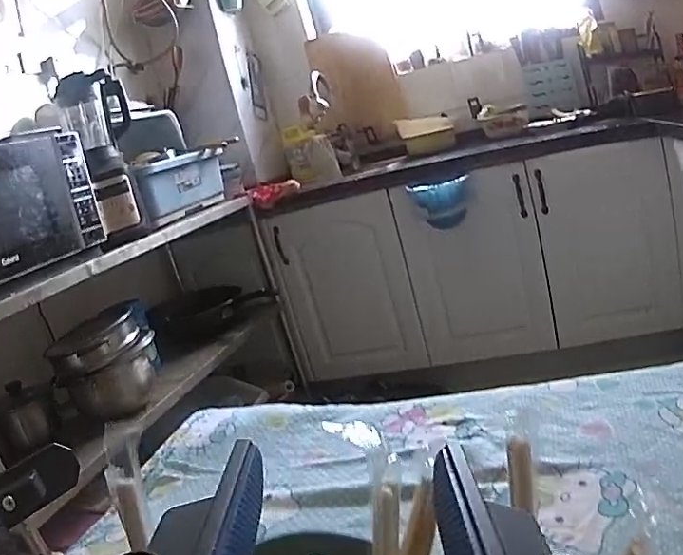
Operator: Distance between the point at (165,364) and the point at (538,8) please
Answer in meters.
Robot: 1.83
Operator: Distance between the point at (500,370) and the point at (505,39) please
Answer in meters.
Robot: 1.23
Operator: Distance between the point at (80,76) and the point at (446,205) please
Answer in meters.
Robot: 1.03
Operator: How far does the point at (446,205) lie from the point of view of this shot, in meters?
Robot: 1.60
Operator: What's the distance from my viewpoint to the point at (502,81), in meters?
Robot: 2.04
